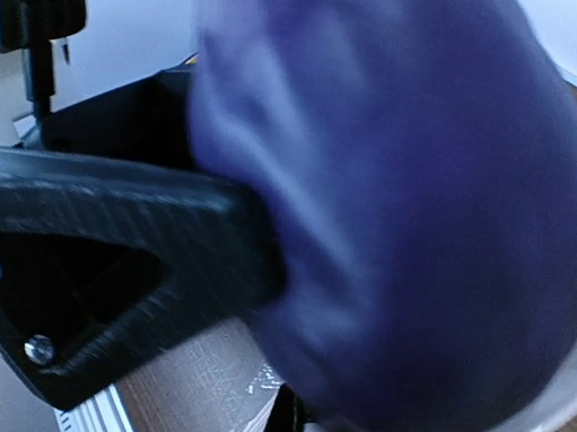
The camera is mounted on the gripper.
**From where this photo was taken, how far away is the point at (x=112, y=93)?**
11.3 cm.

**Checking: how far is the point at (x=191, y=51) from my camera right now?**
It's roughly 73.9 cm from the lens.

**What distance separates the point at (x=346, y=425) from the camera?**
I'd estimate 6.5 cm.

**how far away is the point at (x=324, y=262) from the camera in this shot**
The depth is 4.6 cm.

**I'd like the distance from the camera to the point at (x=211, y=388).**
Roughly 38.0 cm from the viewpoint.

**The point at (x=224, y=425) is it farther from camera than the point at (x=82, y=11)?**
yes

